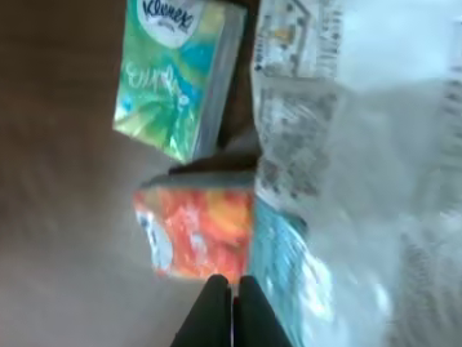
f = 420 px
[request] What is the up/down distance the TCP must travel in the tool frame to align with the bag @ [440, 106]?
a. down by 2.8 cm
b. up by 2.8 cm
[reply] b. up by 2.8 cm
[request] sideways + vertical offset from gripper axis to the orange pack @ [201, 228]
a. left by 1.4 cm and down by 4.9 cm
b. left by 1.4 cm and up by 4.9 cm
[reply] a. left by 1.4 cm and down by 4.9 cm
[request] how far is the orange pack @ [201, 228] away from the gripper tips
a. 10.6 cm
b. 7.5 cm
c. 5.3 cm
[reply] a. 10.6 cm
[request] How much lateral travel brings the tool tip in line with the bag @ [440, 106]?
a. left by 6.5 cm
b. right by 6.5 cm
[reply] b. right by 6.5 cm
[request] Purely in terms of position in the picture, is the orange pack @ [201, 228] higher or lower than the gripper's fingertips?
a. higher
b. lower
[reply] a. higher
